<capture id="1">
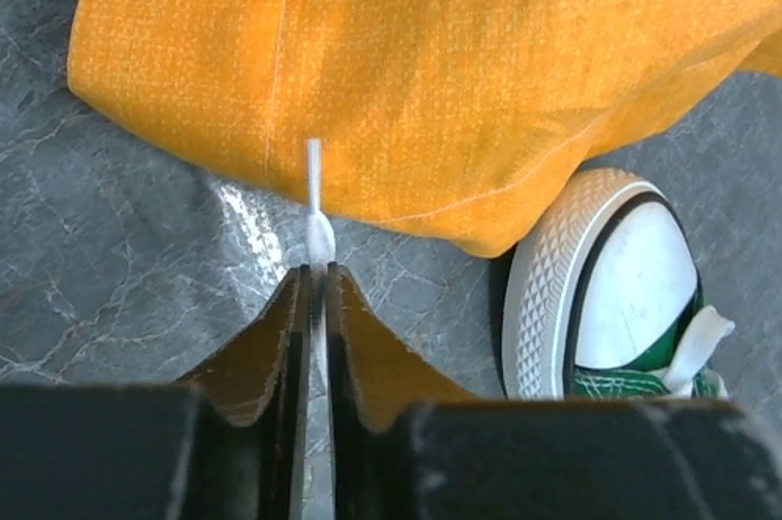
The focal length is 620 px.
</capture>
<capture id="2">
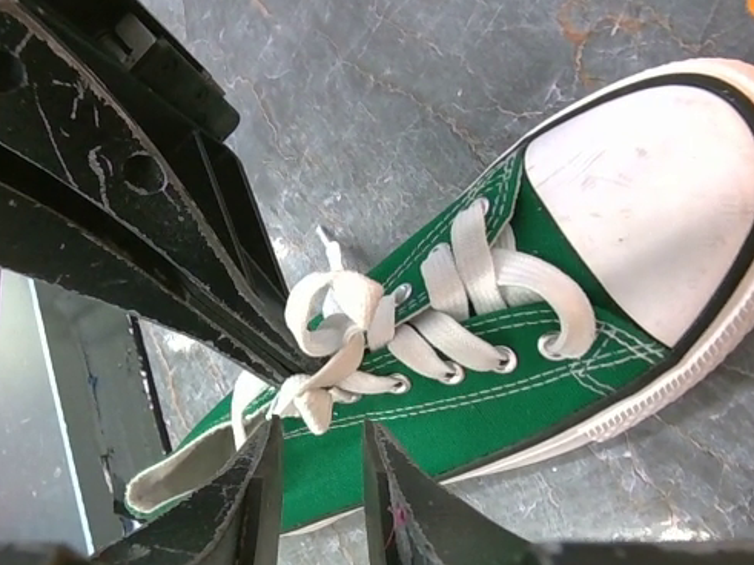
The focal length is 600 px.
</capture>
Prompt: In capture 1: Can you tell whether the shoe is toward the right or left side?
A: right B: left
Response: A

